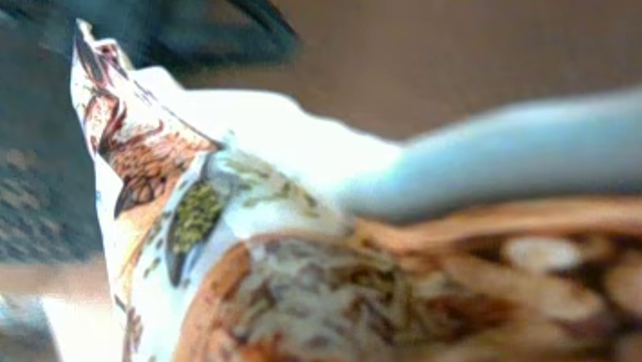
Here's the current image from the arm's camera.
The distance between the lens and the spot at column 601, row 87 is 10 inches.
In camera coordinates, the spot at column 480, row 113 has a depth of 12 inches.
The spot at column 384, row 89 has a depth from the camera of 14 inches.
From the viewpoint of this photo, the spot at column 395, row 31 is 14 inches away.
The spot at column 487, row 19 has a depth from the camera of 12 inches.
